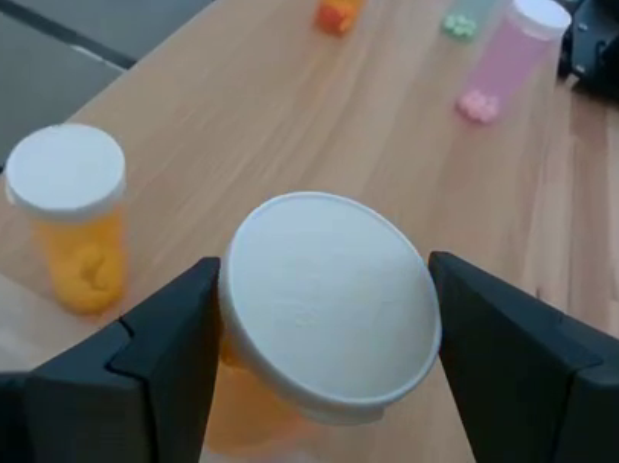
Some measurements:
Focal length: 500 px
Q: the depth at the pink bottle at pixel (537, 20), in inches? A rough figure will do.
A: 8
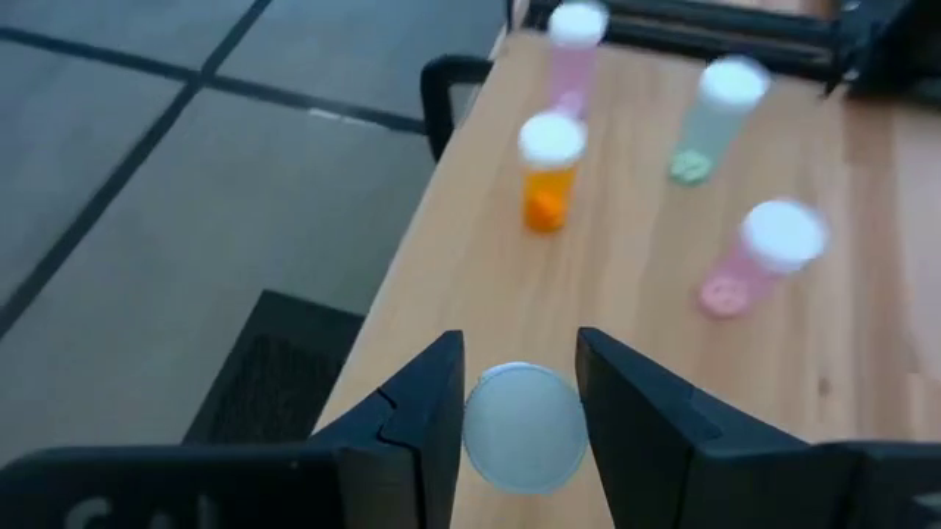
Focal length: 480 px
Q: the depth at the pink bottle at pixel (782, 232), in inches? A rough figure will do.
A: 7
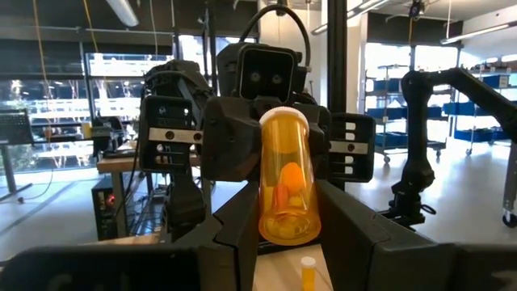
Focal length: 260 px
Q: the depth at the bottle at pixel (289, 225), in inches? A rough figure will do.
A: 4
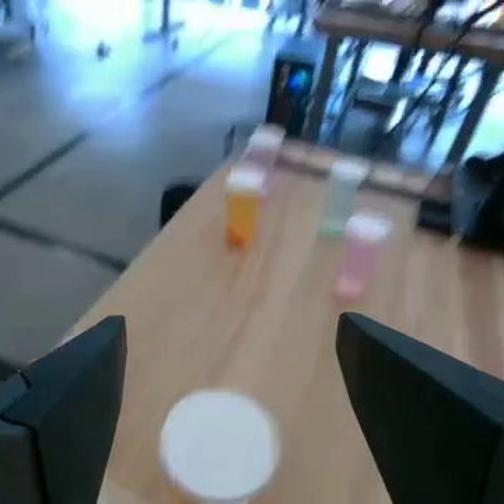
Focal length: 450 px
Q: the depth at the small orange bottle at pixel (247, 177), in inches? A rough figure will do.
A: 13
